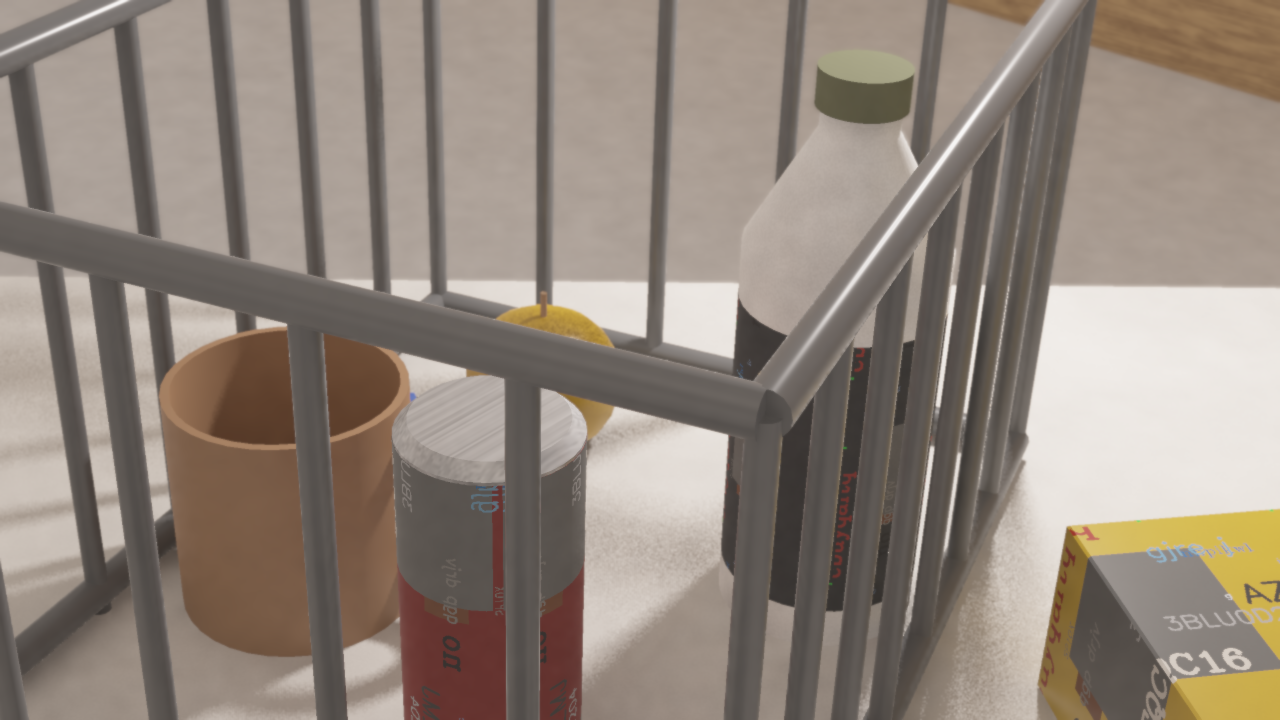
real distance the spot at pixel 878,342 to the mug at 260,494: 22.4 centimeters
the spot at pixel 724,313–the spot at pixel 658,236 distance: 9.4 centimeters
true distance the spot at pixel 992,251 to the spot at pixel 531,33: 258.3 centimeters
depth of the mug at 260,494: 56.2 centimeters
